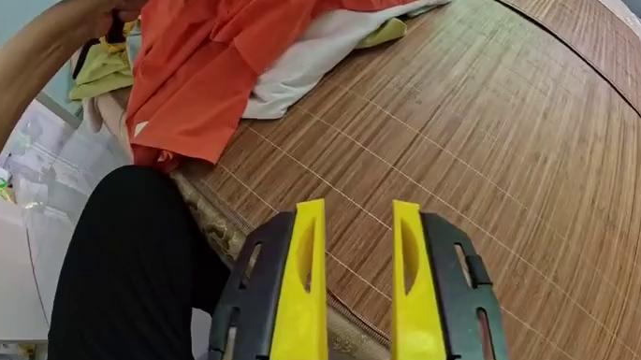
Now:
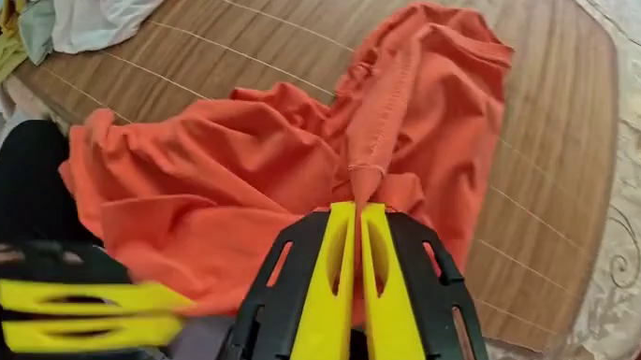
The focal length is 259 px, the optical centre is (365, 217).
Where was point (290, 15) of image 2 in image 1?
[447, 143]
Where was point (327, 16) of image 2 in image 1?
[479, 150]
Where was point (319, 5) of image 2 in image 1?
[471, 136]
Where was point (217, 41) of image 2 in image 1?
[378, 156]
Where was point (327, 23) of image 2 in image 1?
[479, 158]
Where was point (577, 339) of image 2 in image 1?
out of view
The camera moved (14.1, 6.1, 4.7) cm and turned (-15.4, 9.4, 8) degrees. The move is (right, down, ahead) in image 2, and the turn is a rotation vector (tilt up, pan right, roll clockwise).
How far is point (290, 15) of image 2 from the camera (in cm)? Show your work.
In image 1: (447, 143)
Lens distortion: too large to triangulate
Estimated depth ≈ 28.2 cm
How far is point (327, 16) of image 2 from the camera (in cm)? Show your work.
In image 1: (479, 150)
Lens distortion: too large to triangulate
Estimated depth ≈ 29.0 cm
